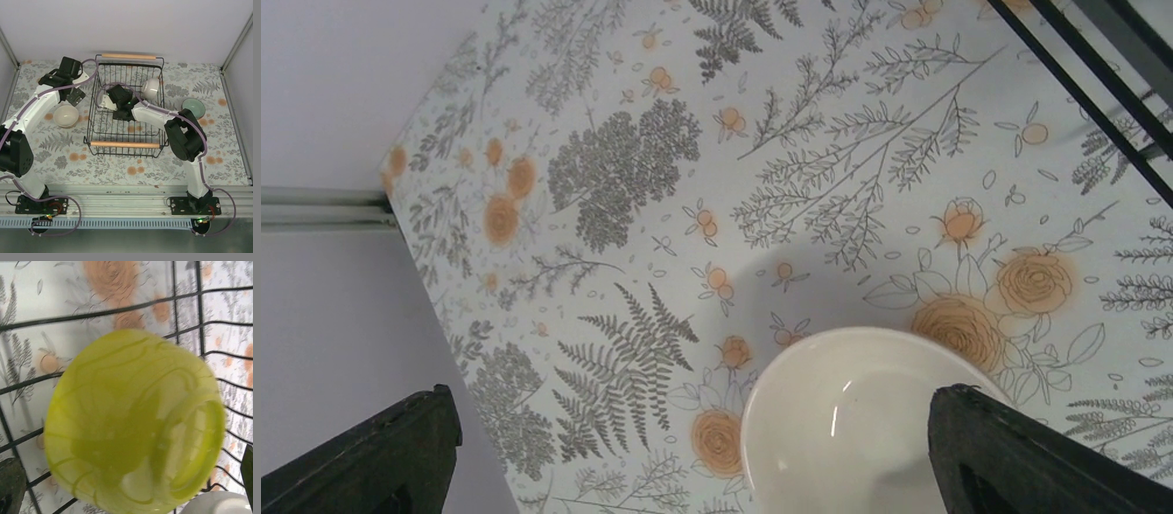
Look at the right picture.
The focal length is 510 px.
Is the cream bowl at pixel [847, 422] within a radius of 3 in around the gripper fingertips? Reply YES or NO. NO
